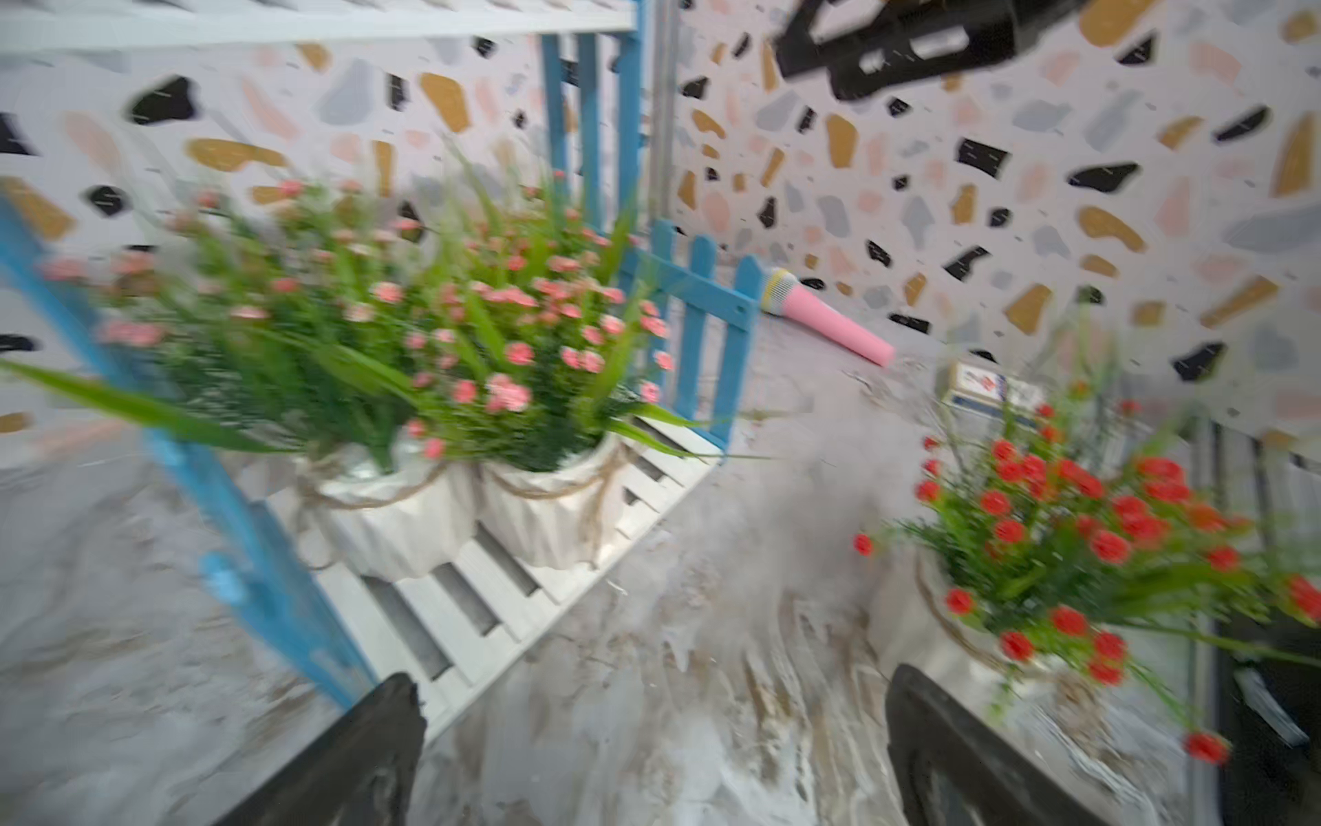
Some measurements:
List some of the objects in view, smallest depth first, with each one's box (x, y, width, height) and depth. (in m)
- red flower potted plant: [870, 383, 451, 380]; 0.188 m
- pink flower potted plant: [0, 180, 477, 400]; 0.192 m
- pink flower potted plant: [433, 190, 240, 379]; 0.211 m
- small white box: [937, 360, 109, 65]; 0.465 m
- pink plastic microphone: [761, 268, 133, 100]; 0.541 m

